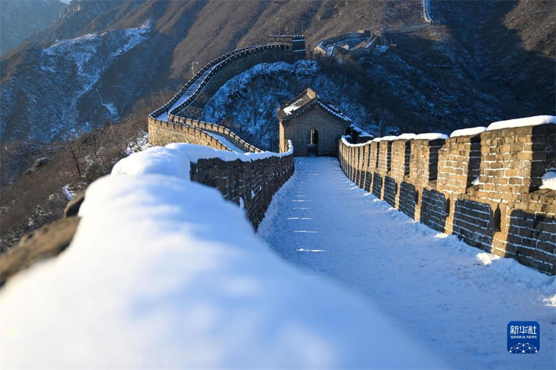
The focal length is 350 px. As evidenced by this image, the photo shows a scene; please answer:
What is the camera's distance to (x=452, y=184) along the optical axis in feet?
21.2

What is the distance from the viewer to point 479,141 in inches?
230

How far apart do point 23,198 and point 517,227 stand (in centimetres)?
3620

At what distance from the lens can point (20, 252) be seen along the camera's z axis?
1.84 metres

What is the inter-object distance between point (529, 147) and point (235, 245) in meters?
4.78

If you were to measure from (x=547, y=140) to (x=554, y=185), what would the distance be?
24.1 inches

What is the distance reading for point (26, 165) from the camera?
45.2 m

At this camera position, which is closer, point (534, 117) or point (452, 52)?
point (534, 117)

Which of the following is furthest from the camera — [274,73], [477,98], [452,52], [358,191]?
[452,52]

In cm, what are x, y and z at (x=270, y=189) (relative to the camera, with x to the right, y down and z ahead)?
(-24, 14, 1032)

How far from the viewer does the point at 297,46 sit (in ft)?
172

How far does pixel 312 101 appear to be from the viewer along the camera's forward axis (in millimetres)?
32906

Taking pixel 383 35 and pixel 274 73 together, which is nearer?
pixel 274 73

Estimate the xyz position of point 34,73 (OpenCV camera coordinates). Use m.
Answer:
(-53.69, -24.51, 76.88)

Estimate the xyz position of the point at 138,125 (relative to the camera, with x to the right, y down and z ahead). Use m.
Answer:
(-17.29, -7.42, 43.28)

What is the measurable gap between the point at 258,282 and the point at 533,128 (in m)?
4.93

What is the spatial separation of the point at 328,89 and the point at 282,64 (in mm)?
7670

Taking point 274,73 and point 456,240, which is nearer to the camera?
point 456,240

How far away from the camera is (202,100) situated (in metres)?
44.1

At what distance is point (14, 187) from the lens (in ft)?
113

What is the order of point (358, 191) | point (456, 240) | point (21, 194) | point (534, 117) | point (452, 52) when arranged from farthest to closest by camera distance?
point (452, 52) → point (21, 194) → point (358, 191) → point (456, 240) → point (534, 117)

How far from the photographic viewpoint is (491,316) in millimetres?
3529

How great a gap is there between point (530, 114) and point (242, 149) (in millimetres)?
52292
